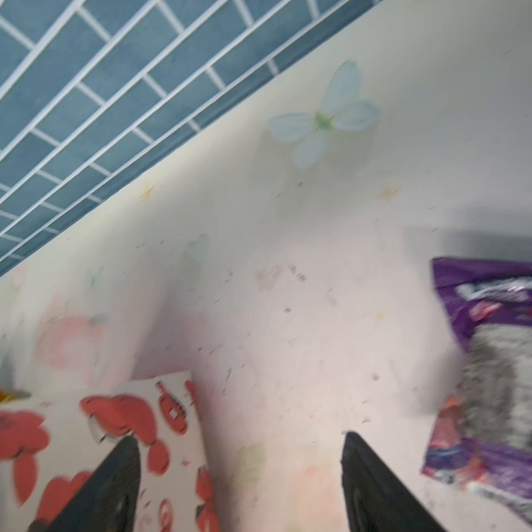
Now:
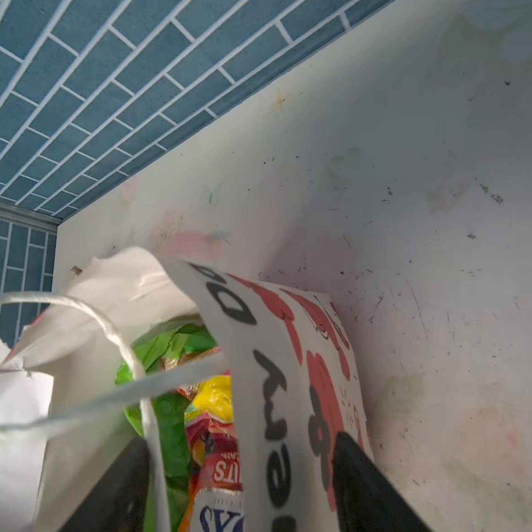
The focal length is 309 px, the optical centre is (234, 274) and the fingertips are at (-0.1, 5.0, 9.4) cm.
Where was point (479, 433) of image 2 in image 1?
[307, 493]
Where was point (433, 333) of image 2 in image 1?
[268, 400]
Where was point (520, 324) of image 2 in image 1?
[325, 386]
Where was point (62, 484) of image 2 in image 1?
out of view
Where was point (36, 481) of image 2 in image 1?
out of view
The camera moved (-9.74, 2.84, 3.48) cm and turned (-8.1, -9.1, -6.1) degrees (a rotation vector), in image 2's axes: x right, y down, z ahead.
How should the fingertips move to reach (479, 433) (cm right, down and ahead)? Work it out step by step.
Match in image 1: (307, 493)
Lens distortion: small
Without the rotation = (307, 493) rotated by (8.1, 9.1, 6.1) degrees = (331, 449)
Parallax in x = 331 - 479 = -148 px
Pixels from centre = 331 - 234 = 97 px
Depth = (focal length * move right - pixels from centre * move ahead) / parallax = (309 * (-9.74) - 97 * 3.48) / (-148) = (-3009.66 - 337.56) / (-148) = -3347.22 / (-148) = 22.6 cm
Right of the camera ~ 17.9 cm
Down from the camera ~ 10.9 cm
From the fingertips = (right, down, depth) - fingertips = (17.9, 10.9, 22.6) - (-0.1, 5.0, 9.4) = (18.0, 5.9, 13.2) cm
Between the fingers? no
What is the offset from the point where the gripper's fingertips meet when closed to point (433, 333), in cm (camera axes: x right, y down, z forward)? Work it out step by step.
Match in image 1: (268, 400)
Lens distortion: small
Without the rotation = (268, 400) rotated by (8.1, 9.1, 6.1) degrees = (305, 359)
Parallax in x = 305 - 433 = -128 px
Pixels from centre = 305 - 234 = 71 px
Depth = (focal length * move right - pixels from centre * move ahead) / parallax = (309 * (-9.74) - 71 * 3.48) / (-128) = (-3009.66 - 247.08) / (-128) = -3256.74 / (-128) = 25.4 cm
Right of the camera ~ 16.3 cm
Down from the camera ~ 4.5 cm
From the fingertips = (right, down, depth) - fingertips = (16.3, 4.5, 25.4) - (-0.1, 5.0, 9.4) = (16.4, -0.5, 16.0) cm
Between the fingers? no
